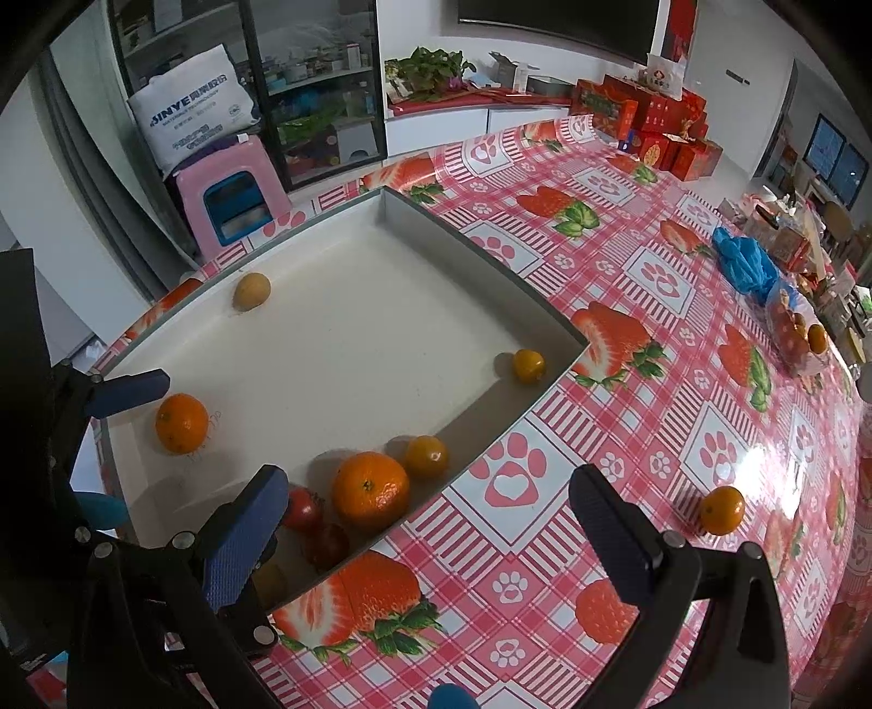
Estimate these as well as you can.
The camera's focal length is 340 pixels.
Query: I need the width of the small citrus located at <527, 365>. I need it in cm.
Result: 2.2 cm
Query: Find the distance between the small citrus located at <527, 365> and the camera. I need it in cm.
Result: 19.5 cm
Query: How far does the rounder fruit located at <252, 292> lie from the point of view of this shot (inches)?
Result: 8.7 in
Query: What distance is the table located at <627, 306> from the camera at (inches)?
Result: 9.6 in
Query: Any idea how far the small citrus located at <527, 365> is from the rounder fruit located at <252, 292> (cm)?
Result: 20.0 cm
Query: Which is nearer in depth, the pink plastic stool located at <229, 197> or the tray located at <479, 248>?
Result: the tray
